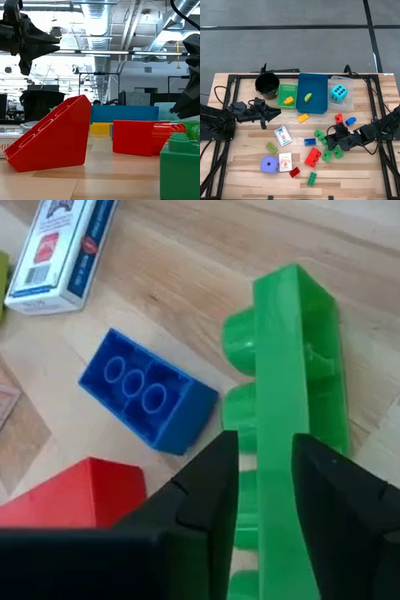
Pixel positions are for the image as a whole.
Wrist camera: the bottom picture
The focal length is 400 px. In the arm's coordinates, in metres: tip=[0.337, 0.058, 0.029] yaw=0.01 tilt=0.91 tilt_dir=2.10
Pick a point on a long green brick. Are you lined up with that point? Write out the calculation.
Long green brick: pixel (284, 403)
Spot straight below the gripper: (288, 456)
Offset right in the image ~ 0.000 m
Offset up in the image ~ 0.016 m
Image right, in the arm's axes = (cos(yaw), sin(yaw)) = (cos(0.01), sin(0.01)) = (1.000, 0.010)
Image up, in the arm's axes = (-sin(yaw), cos(yaw)) = (-0.010, 1.000)
Move = offset right * image right + offset up * image up = 0.000 * (1.000, 0.010) + 0.016 * (-0.010, 1.000) = (0.000, 0.016) m
Target = tip + move = (0.337, 0.058) + (0.000, 0.016) = (0.337, 0.074) m
Length of the move = sqrt(0.000**2 + 0.016**2) = 0.016 m
Lined up (within 0.02 m)? 0.016 < 0.02, so yes
